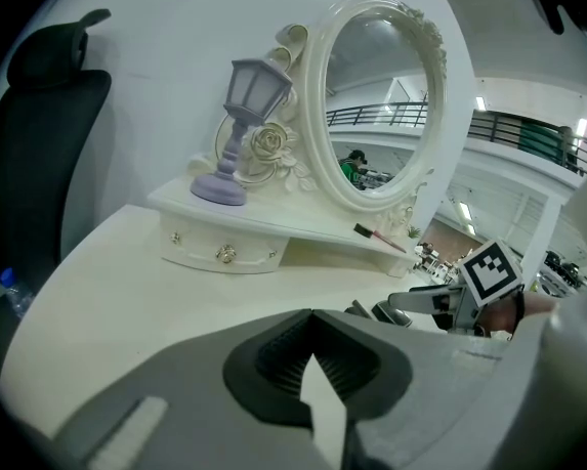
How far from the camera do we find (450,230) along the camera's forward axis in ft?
9.659

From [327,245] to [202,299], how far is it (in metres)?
0.320

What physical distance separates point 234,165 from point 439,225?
199.70 inches

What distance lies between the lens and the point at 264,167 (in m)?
0.266

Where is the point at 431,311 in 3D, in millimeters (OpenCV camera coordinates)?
(194, 112, 157)

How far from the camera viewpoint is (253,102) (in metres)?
0.137

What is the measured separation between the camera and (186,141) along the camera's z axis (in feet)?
0.850

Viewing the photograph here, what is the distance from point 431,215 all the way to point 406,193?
0.421 metres

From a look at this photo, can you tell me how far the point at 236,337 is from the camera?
6.9 cm

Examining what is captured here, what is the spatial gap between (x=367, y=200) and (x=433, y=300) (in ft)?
0.940

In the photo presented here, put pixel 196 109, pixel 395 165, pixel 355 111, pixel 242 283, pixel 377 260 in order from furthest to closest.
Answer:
pixel 355 111, pixel 395 165, pixel 377 260, pixel 196 109, pixel 242 283

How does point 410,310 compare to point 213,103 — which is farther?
point 213,103

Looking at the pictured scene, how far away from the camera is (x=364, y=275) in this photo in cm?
37.0

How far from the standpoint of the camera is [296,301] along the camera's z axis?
0.695 ft

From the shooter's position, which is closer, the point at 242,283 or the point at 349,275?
the point at 242,283

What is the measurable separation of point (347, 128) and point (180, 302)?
5.091m

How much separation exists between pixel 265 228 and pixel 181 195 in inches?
4.15

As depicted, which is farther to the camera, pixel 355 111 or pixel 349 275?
pixel 355 111

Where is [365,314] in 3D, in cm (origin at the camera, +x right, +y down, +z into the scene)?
(11.6, 13.3, 22.2)

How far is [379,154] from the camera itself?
3.222 m

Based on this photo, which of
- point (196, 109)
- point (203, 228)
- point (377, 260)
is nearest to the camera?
point (203, 228)

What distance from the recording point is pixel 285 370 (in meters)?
0.072

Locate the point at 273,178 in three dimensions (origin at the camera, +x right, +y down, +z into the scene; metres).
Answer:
(-0.040, -0.106, 0.283)
